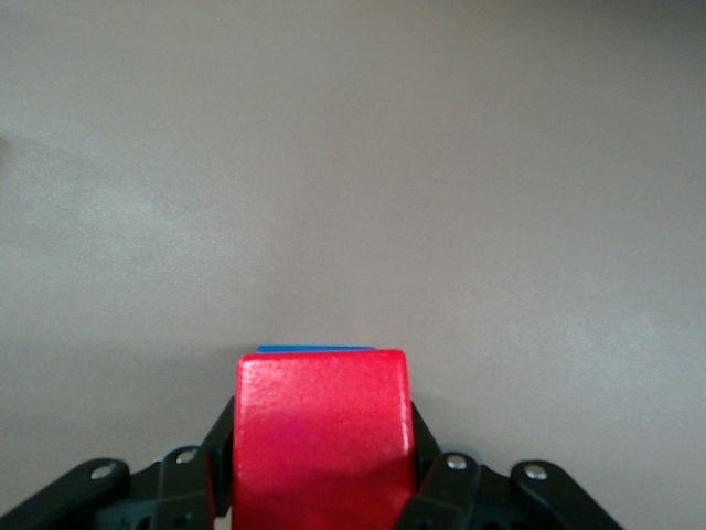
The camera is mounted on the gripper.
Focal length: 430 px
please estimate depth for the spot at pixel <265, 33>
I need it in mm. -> around 242 mm
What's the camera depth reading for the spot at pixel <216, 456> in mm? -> around 126 mm
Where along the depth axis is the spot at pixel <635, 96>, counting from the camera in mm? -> around 269 mm
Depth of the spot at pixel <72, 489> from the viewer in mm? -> around 101 mm
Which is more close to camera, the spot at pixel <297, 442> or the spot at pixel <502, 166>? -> the spot at pixel <297, 442>
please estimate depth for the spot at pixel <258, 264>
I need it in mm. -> around 219 mm
